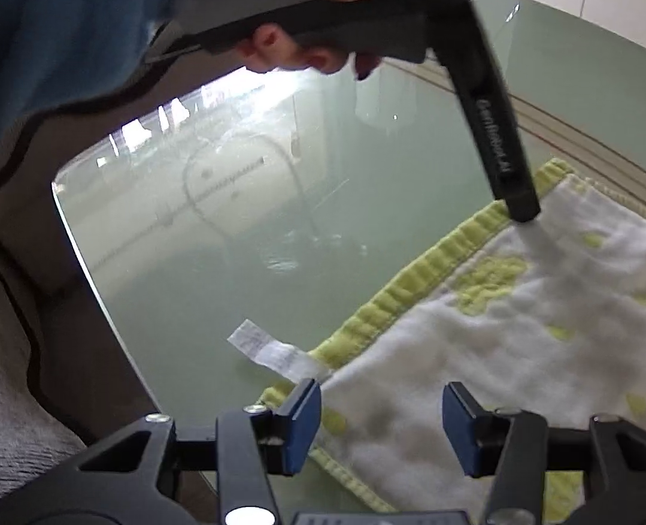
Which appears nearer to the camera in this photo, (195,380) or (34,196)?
(195,380)

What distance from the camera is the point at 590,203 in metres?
0.268

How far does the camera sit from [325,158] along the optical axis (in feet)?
1.047

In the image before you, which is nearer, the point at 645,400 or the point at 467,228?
the point at 645,400

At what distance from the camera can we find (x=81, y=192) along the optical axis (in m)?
0.335

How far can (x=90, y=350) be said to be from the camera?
855mm

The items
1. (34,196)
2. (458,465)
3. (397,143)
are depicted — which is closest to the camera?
(458,465)

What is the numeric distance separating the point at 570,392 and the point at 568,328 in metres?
0.038

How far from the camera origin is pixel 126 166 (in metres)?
0.348

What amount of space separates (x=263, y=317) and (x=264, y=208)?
8.5 centimetres

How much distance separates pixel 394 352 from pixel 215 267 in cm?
11.8

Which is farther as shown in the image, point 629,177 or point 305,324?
point 629,177

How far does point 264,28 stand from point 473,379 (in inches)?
7.55

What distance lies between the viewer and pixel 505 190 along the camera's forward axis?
23.0cm

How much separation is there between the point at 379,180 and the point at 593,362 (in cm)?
17.9

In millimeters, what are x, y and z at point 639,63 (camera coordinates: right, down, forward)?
(395, -267, 425)

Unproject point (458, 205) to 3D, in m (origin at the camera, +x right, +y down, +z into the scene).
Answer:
(0.087, -0.038, 0.276)

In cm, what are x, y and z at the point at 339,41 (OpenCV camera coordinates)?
(0.5, -10.6, 19.5)

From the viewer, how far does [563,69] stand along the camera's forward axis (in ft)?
1.323

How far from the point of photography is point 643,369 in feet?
0.610

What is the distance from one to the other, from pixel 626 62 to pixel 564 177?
1.041 ft

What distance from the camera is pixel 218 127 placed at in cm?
36.5

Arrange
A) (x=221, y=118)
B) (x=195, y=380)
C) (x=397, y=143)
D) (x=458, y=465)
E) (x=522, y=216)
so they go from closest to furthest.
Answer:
(x=458, y=465)
(x=195, y=380)
(x=522, y=216)
(x=397, y=143)
(x=221, y=118)
